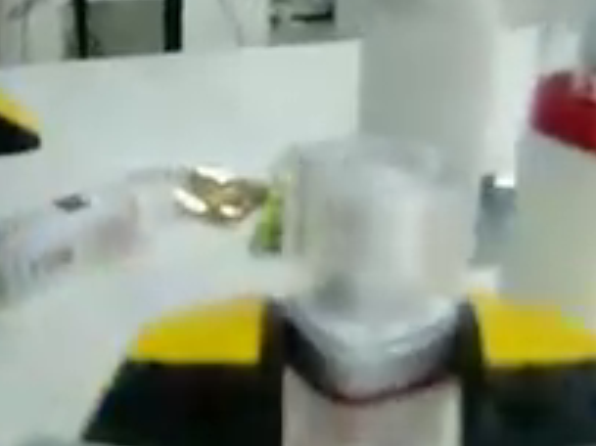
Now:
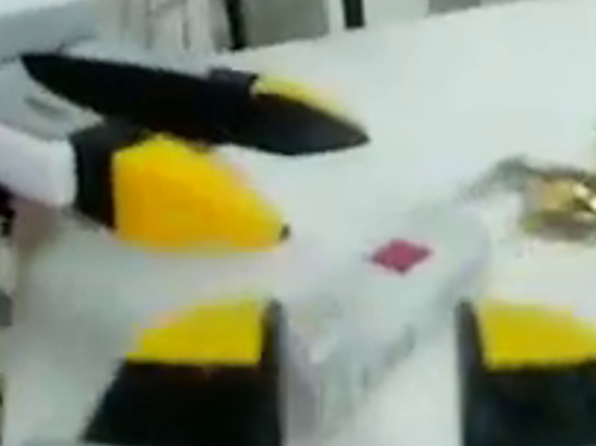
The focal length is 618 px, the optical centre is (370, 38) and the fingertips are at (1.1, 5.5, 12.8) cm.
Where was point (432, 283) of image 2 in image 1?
[84, 222]
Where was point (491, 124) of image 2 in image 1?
[207, 140]
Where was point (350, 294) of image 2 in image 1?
[28, 220]
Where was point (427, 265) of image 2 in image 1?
[84, 211]
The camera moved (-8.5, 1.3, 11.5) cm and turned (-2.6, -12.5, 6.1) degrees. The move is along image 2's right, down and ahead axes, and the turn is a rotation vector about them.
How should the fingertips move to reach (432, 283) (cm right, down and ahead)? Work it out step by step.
Match in image 1: (84, 222)
Lens distortion: too large to triangulate
Depth by eye ~ 17.0 cm
Right of the camera ~ 1.8 cm
Down from the camera ~ 7.2 cm
From the fingertips = (right, down, depth) - fingertips = (1.8, 7.2, 17.0) - (1.1, 5.5, 12.8) = (0.7, 1.7, 4.2) cm
Would the fingertips close on that exact spot? no
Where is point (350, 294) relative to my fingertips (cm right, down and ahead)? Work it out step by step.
Match in image 1: (28, 220)
Lens distortion: too large to triangulate
Depth by eye ~ 16.8 cm
Right of the camera ~ -0.6 cm
Down from the camera ~ 7.5 cm
From the fingertips = (right, down, depth) - fingertips = (-0.6, 7.5, 16.8) - (1.1, 5.5, 12.8) = (-1.7, 2.0, 4.0) cm
Would the fingertips close on that exact spot? no
